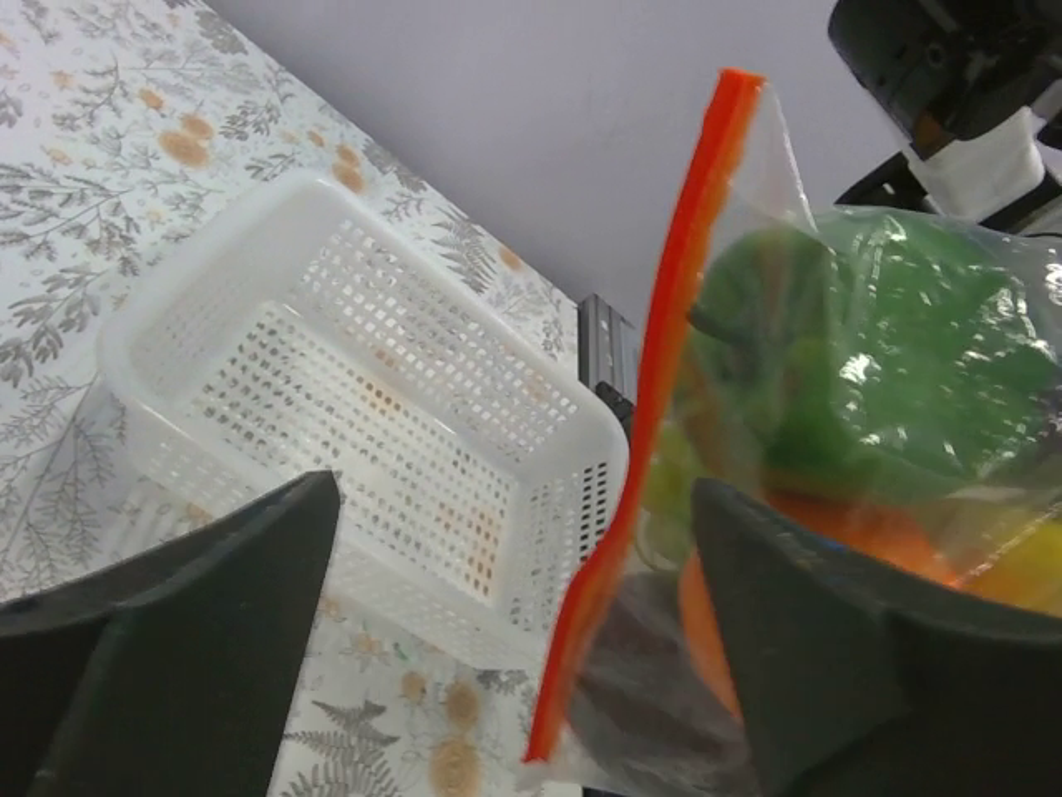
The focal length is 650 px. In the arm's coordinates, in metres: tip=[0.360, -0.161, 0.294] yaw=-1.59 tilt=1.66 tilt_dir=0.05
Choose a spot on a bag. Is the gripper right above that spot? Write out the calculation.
Bag: pixel (823, 374)
Going straight down, the gripper lands at: (128, 772)
Gap right in the picture ≈ 0.039 m
Gap up in the picture ≈ 0.013 m
Picture right, in the arm's axes = (cos(yaw), sin(yaw)) = (cos(-1.59), sin(-1.59)) = (-0.019, -1.000)
Picture up, in the arm's axes = (-sin(yaw), cos(yaw)) = (1.000, -0.019)
Move = gap right · picture right + gap up · picture up = 0.039 · (-0.019, -1.000) + 0.013 · (1.000, -0.019) = (0.012, -0.039) m
Goal = tip + move = (0.360, -0.161) + (0.012, -0.039) = (0.372, -0.200) m
Length of the move = √(0.012² + (-0.039)²) = 0.041 m
Lined up (within 0.02 m)? 0.041 ≥ 0.02, so no
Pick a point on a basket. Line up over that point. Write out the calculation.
Basket: pixel (296, 341)
Going straight down, the gripper lands at: (128, 772)
Gap right in the picture ≈ -0.003 m
Gap up in the picture ≈ 0.309 m
Picture right, in the arm's axes = (cos(yaw), sin(yaw)) = (cos(-1.59), sin(-1.59)) = (-0.019, -1.000)
Picture up, in the arm's axes = (-sin(yaw), cos(yaw)) = (1.000, -0.019)
Move = gap right · picture right + gap up · picture up = -0.003 · (-0.019, -1.000) + 0.309 · (1.000, -0.019) = (0.309, -0.003) m
Goal = tip + move = (0.360, -0.161) + (0.309, -0.003) = (0.669, -0.164) m
Length of the move = √(0.309² + (-0.003)²) = 0.309 m
Lined up before moving (within 0.02 m)? 0.309 ≥ 0.02, so no
